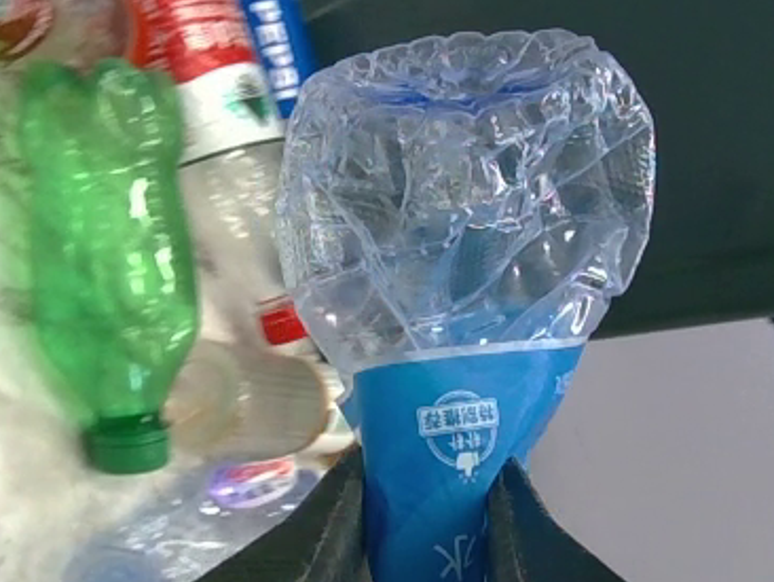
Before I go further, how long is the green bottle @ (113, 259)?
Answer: Around 15.5 centimeters, longest side.
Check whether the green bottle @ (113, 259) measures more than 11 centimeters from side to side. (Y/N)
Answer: N
